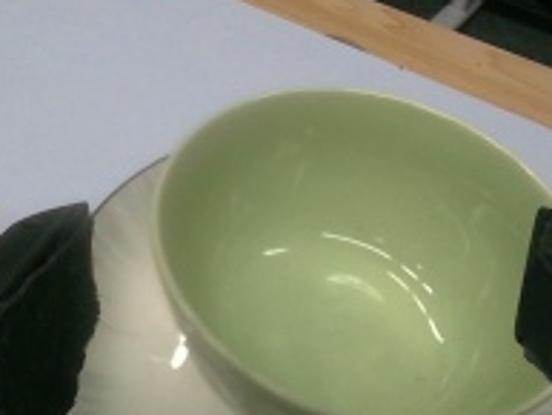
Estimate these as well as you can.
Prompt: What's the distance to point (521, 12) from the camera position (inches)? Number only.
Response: 68.2

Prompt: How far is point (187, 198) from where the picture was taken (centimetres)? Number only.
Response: 18.9

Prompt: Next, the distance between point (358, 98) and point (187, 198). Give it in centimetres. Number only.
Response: 6.9

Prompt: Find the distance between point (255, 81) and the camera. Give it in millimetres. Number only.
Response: 338

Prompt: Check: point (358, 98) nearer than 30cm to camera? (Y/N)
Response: Y

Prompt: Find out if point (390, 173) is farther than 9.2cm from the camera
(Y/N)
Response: Y

